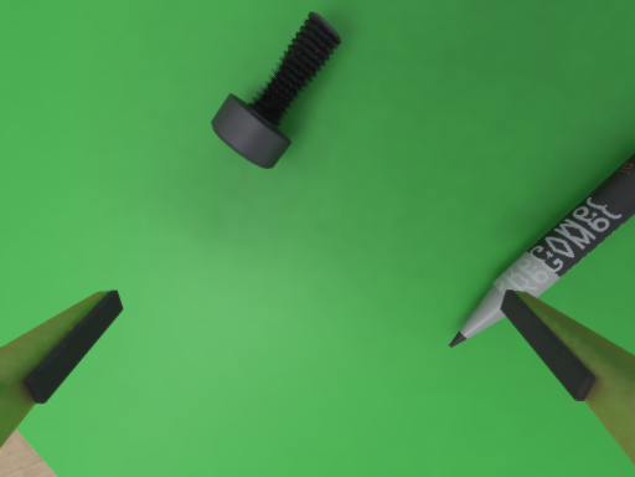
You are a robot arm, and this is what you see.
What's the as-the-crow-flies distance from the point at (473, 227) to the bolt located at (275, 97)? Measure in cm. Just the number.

8.0

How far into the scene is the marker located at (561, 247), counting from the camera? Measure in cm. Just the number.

10.4

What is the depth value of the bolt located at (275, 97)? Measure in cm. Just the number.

9.4

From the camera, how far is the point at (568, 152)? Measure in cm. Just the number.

10.6

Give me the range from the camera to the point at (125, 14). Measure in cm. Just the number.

10.3

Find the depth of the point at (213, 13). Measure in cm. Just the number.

10.2

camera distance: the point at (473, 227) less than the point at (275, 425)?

Yes

